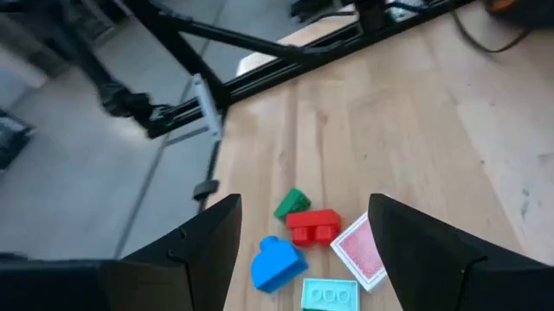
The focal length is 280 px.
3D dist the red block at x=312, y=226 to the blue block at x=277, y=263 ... 60 mm
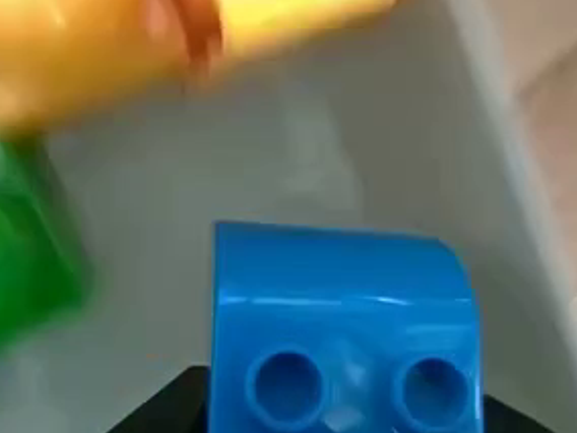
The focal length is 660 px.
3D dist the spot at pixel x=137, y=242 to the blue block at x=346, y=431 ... 72 mm
